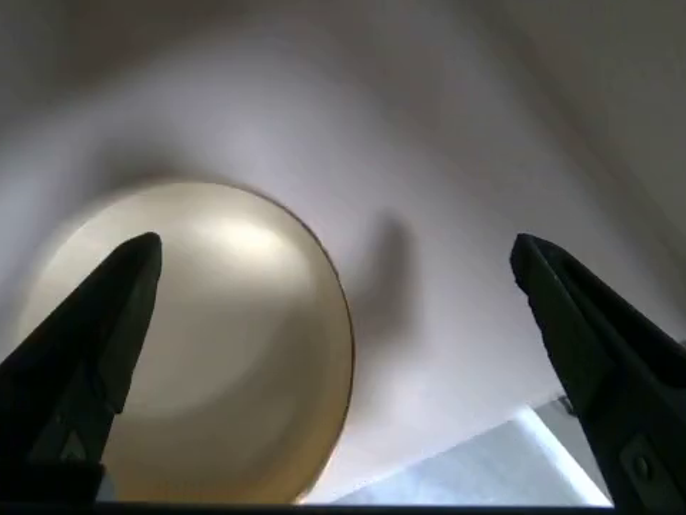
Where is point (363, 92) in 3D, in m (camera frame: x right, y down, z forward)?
(0.008, -0.067, 0.191)

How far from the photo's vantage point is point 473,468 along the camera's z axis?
0.54 metres

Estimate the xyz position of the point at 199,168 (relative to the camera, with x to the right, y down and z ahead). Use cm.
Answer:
(-5.9, -3.7, 18.9)

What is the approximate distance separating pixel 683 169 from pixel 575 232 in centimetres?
4.1

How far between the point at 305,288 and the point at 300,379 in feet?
0.12

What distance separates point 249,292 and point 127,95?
10.3 cm

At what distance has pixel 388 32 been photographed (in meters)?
0.20

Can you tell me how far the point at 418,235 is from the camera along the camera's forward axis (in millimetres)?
187

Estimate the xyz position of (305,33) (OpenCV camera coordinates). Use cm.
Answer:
(-1.6, -9.5, 19.6)

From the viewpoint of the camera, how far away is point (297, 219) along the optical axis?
18.6 centimetres

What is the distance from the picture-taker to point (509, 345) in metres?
0.18

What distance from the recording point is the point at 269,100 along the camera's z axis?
7.51 inches

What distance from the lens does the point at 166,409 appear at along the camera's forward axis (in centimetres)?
18.6

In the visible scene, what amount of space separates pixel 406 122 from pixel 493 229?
5.5 cm

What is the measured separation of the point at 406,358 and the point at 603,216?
3.66 inches

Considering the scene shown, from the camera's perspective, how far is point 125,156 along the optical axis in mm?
192

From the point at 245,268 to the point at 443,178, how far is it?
8.7 centimetres

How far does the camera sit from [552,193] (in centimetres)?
18.8
